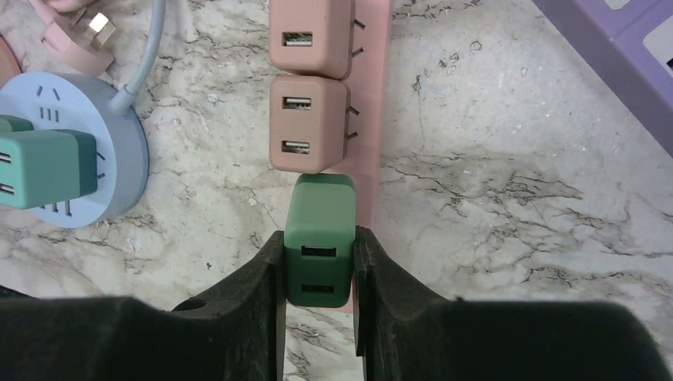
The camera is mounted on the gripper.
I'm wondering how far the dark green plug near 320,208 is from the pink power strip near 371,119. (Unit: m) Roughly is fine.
Roughly 0.07 m.

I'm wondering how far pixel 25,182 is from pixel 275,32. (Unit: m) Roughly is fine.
Roughly 0.17 m.

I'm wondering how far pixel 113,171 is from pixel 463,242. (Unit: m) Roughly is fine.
Roughly 0.23 m.

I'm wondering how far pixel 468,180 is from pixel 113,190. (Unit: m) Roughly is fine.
Roughly 0.23 m.

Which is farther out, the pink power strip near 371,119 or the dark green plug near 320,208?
The pink power strip, it's more distant.

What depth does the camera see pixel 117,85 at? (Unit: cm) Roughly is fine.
Pixel 117,85 sits about 24 cm away.

